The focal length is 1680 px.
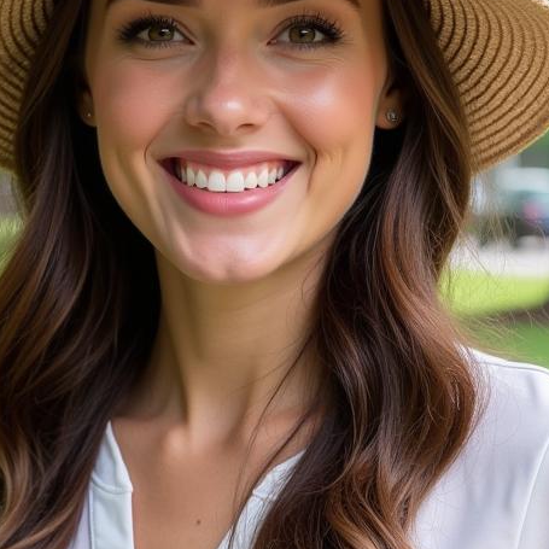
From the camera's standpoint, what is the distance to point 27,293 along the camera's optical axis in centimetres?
240

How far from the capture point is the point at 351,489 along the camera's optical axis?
1974 millimetres

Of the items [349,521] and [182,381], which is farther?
[182,381]

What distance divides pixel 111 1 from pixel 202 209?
11.4 inches

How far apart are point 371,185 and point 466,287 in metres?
0.73

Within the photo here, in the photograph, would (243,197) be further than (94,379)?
No

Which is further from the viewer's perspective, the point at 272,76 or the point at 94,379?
the point at 94,379

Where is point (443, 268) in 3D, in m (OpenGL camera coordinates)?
(0.23, 0.01, -2.31)

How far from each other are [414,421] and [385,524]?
14 cm

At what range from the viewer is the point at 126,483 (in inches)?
86.2

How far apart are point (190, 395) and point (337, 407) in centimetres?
24

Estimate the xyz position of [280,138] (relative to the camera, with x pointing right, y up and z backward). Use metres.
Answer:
(0.01, 0.16, -2.02)

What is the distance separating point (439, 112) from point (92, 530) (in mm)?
701

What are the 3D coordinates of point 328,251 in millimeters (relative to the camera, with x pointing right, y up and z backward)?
(72, 31, -2235)

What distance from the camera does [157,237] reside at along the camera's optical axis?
6.77 feet

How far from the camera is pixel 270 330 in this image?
2223 millimetres

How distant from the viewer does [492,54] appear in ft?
7.42

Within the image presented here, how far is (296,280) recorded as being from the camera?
221cm

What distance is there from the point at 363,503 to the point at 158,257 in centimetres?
61

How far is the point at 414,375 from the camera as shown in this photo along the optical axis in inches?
80.7

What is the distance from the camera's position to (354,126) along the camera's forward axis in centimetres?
206
